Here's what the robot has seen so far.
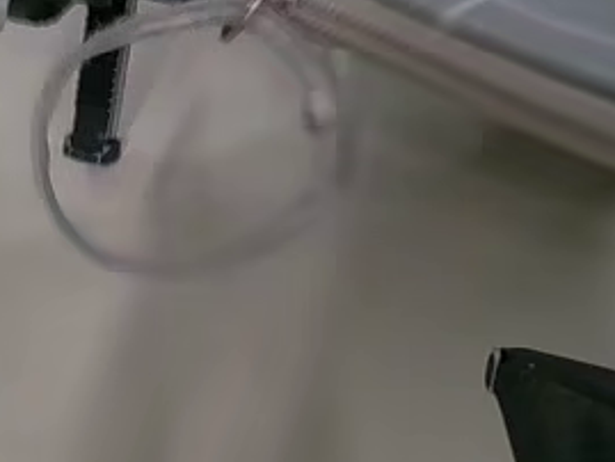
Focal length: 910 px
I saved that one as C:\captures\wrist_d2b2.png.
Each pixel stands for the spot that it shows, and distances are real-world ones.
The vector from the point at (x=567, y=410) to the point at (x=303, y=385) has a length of 12 cm.
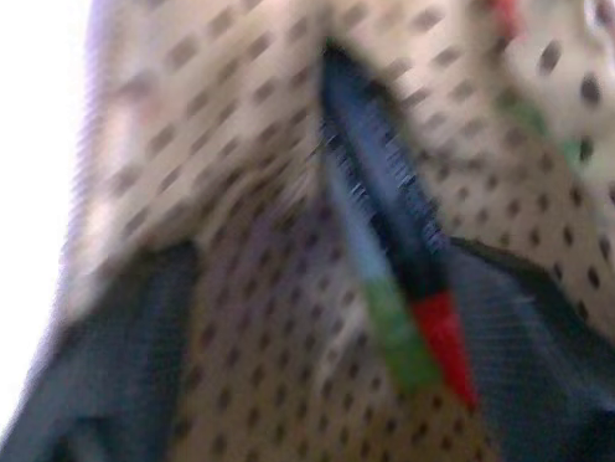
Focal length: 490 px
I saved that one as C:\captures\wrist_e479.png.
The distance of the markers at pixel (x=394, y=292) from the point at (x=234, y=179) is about 5 cm.
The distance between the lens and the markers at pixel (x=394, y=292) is 12 cm.
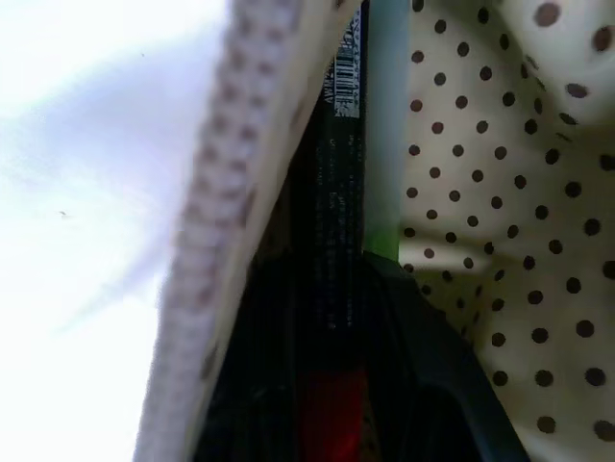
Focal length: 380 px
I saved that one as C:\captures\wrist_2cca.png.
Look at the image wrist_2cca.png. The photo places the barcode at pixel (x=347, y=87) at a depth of 8 cm.
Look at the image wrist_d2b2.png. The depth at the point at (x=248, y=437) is 20 cm.
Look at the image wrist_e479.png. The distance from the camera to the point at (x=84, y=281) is 7 cm.
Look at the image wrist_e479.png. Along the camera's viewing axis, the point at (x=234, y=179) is 10 cm out.
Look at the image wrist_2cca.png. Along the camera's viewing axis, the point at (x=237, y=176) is 7 cm out.
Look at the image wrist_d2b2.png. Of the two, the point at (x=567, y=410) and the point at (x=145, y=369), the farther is the point at (x=145, y=369).
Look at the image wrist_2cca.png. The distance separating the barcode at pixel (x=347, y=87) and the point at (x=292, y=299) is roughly 5 cm.
